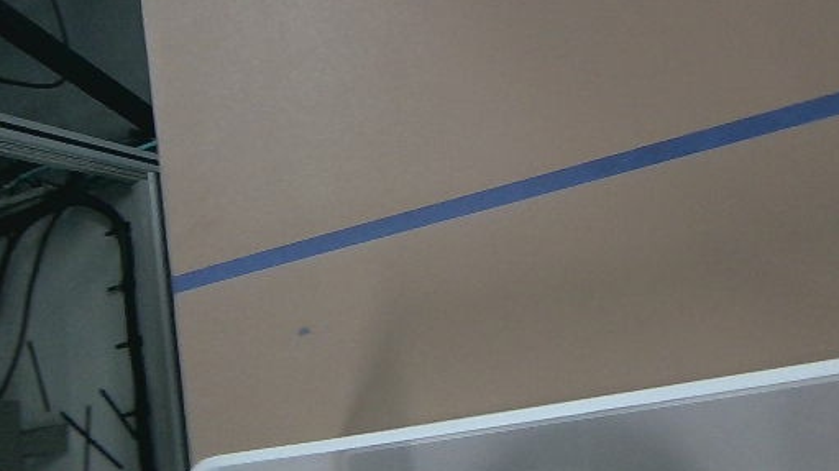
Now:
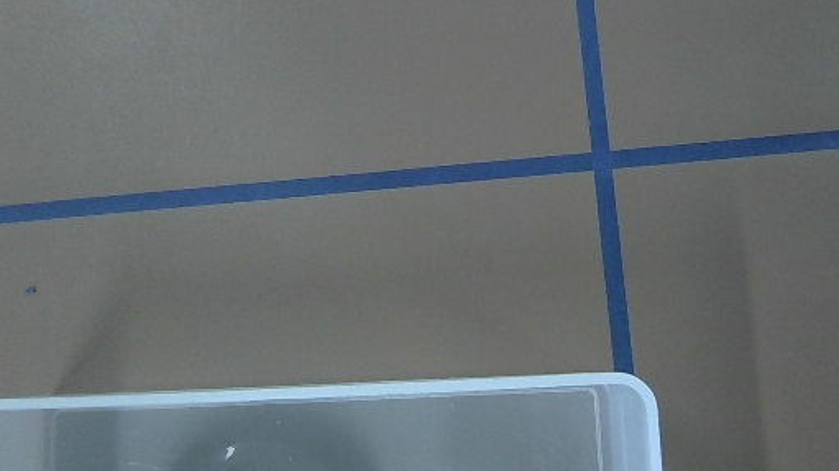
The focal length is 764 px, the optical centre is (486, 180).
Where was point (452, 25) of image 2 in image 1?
out of view
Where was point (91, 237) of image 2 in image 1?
[351, 267]
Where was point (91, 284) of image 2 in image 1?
[359, 316]
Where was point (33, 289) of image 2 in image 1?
[305, 331]
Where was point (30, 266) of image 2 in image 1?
[298, 306]
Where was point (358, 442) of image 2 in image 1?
[680, 453]
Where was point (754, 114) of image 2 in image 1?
out of view
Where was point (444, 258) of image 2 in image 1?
[739, 230]
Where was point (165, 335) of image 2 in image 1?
[443, 359]
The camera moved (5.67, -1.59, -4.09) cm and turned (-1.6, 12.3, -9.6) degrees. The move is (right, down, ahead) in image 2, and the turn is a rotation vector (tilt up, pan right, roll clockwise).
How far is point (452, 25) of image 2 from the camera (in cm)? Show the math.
Same point in image 1: out of view, so can't triangulate
Depth ≈ 42.6 cm
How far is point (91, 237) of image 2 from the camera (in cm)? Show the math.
Same point in image 1: (351, 267)
Lens distortion: small
Without the rotation = (351, 267) rotated by (1.6, -12.3, 9.6) degrees = (162, 211)
Parallax in x = 162 − 91 = 71 px
Pixels from centre = 162 − 486 = -324 px
Depth = (focal length × move right − pixels from centre × move ahead) ÷ parallax = (764 × 5.67 − (-324) × (-4.09)) ÷ 71 = (4331.88 − 1325.16) ÷ 71 = 3006.72 ÷ 71 = 42.3 cm
